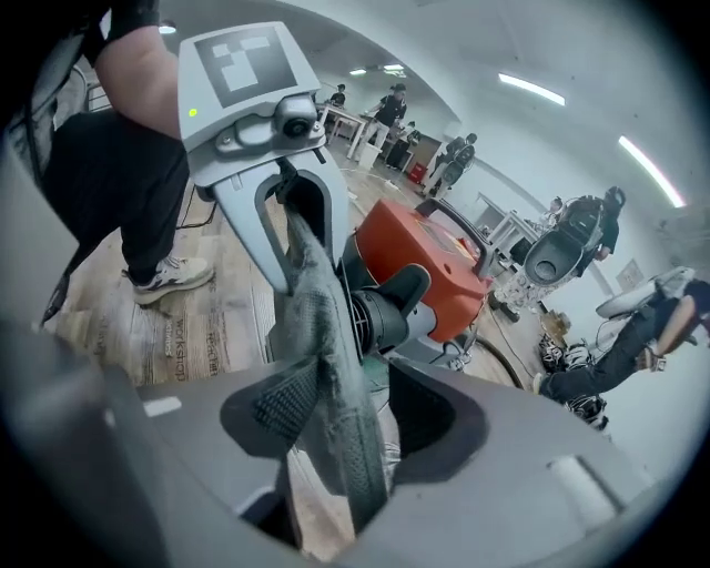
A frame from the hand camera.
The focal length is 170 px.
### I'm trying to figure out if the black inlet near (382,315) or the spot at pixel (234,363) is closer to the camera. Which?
Going with the black inlet near (382,315).

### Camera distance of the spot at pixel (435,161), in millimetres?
Roughly 3767 mm.

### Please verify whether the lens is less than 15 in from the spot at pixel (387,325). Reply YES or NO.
YES

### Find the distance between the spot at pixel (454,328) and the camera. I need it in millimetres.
Maybe 181 mm.

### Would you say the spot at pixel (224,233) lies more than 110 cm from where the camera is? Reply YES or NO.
NO

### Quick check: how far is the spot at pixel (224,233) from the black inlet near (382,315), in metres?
Close to 0.748 m.

